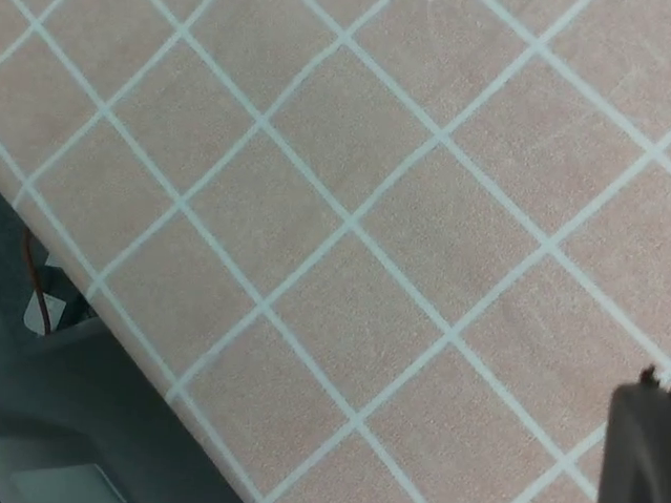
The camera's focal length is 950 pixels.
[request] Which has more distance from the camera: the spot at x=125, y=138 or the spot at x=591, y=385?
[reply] the spot at x=125, y=138
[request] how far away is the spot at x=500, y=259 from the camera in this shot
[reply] 0.291 m
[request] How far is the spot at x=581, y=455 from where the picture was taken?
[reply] 0.276 m
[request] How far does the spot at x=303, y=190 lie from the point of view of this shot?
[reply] 0.313 m
